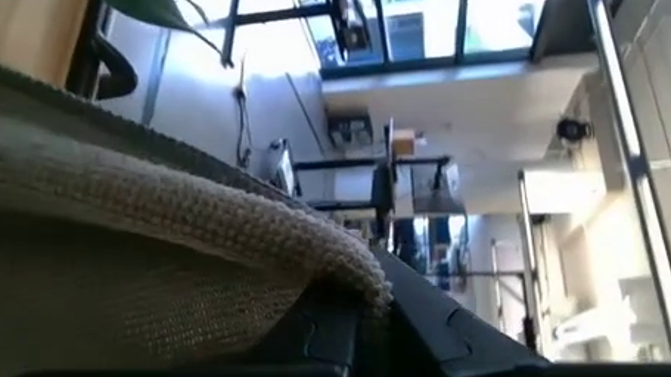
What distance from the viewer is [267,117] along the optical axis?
4035 millimetres

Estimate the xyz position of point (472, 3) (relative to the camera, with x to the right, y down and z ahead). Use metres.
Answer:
(1.333, -1.805, 4.709)

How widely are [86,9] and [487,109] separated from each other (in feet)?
17.88

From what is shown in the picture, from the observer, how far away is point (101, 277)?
114mm

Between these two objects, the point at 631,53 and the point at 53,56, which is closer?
the point at 53,56

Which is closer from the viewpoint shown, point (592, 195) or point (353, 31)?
point (353, 31)

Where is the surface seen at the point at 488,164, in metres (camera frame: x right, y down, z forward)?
(1.916, -0.305, 6.081)

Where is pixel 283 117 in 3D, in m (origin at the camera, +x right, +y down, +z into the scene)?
(-0.482, -0.664, 4.450)

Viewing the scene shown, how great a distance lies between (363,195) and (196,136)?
1.97m

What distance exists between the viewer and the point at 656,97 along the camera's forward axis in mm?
4158

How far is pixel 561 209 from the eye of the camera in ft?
18.08

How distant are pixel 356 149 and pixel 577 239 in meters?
2.72

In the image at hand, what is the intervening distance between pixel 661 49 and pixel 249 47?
338.2 centimetres

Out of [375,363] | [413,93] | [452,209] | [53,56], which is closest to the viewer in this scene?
[375,363]

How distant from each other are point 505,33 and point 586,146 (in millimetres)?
1469

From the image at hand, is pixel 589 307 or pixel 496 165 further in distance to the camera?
pixel 496 165

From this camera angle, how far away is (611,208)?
466.7cm

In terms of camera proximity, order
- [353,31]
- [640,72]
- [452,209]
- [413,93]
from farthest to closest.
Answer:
1. [413,93]
2. [640,72]
3. [452,209]
4. [353,31]

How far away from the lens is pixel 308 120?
5.25 m

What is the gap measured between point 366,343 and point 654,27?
199.61 inches

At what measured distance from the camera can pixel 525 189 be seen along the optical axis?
18.630 ft

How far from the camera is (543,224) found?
5.65m

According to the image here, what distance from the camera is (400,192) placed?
3.80m
